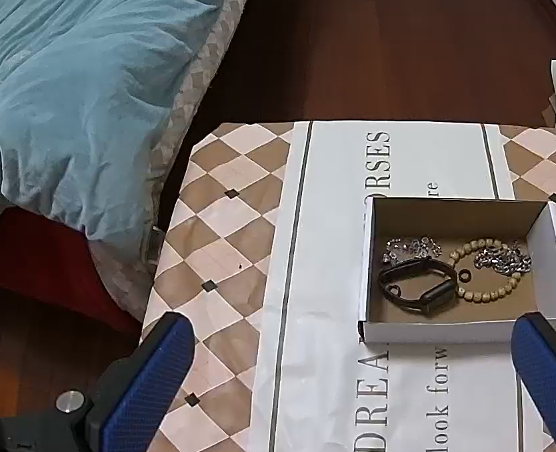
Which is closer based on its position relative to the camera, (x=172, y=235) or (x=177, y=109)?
(x=172, y=235)

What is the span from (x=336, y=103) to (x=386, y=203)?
2.869ft

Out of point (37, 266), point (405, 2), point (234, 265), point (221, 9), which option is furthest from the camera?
point (405, 2)

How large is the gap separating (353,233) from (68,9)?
2.505 feet

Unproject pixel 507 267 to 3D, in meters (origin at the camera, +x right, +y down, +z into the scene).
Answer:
(0.229, 0.045, 0.365)

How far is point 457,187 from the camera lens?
0.432 meters

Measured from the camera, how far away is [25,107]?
1.375 ft

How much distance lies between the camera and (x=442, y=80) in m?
1.144

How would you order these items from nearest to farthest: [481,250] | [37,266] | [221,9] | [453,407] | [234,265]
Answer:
[453,407], [481,250], [234,265], [37,266], [221,9]

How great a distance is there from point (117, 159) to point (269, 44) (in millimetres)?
1116

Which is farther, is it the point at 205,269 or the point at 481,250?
the point at 205,269

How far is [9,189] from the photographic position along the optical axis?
42.0 centimetres

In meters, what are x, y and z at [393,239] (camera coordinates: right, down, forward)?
(0.120, 0.014, 0.414)

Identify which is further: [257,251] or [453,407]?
[257,251]

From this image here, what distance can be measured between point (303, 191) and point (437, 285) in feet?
0.608

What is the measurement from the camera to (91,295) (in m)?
0.594

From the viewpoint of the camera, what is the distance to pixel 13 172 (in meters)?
0.411

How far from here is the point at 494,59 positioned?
115.9 centimetres

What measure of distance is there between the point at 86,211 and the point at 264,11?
1409 millimetres

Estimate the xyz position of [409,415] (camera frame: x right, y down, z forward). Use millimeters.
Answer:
(110, 172, 324)

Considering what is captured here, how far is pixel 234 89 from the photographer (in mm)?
1291

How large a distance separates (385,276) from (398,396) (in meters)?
0.116

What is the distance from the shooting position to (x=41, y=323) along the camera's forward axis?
3.240ft
